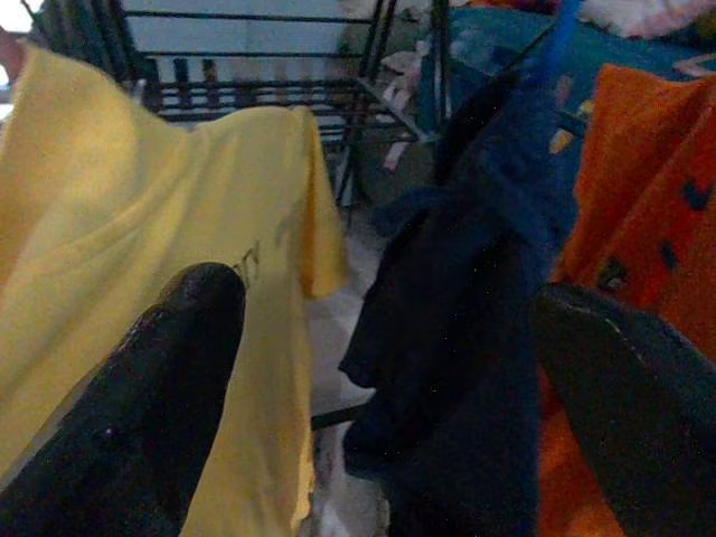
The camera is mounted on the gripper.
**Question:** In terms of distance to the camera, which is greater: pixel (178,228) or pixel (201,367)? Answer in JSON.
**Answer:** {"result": "pixel (178,228)"}

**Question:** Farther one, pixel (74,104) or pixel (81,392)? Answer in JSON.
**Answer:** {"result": "pixel (74,104)"}

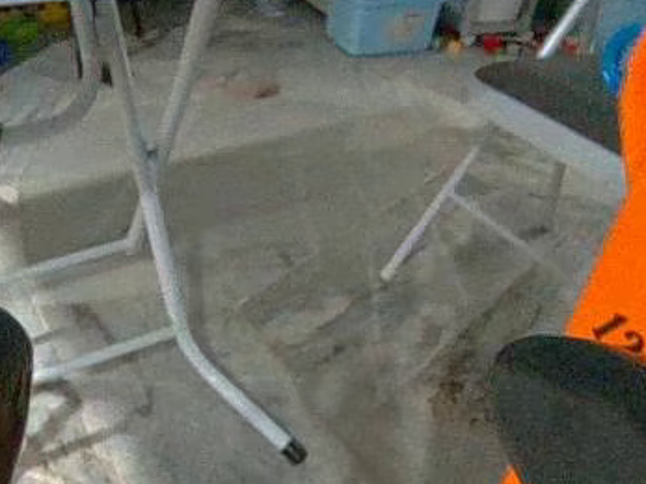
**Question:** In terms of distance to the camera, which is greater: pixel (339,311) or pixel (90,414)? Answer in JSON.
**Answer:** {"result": "pixel (339,311)"}

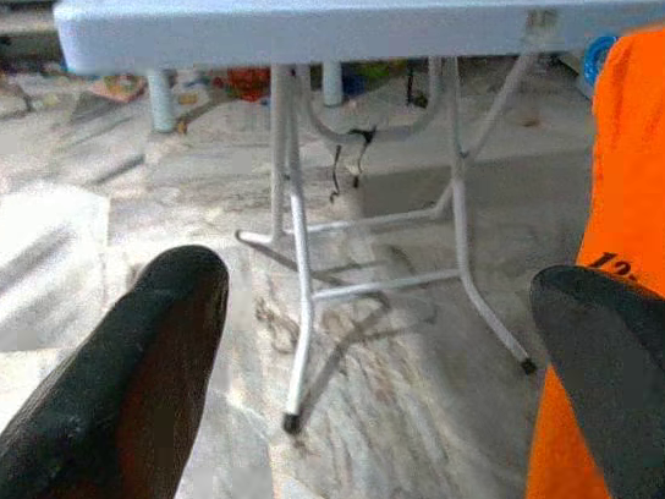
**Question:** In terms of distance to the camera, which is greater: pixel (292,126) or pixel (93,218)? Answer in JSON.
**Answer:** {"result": "pixel (93,218)"}

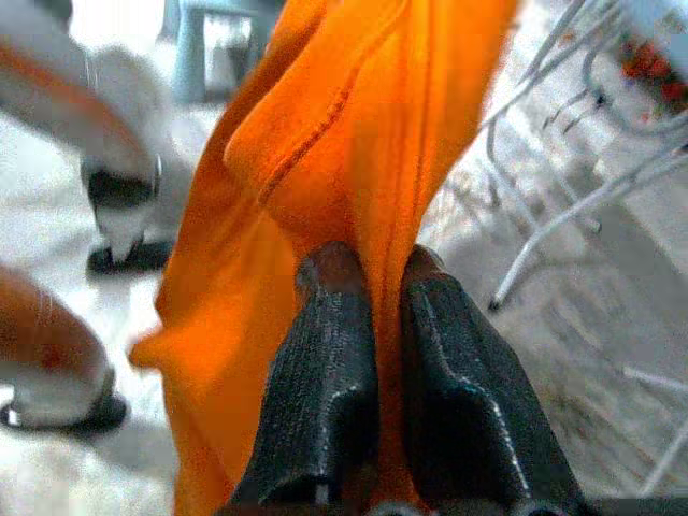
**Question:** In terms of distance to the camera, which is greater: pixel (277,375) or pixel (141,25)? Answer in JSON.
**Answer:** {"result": "pixel (141,25)"}

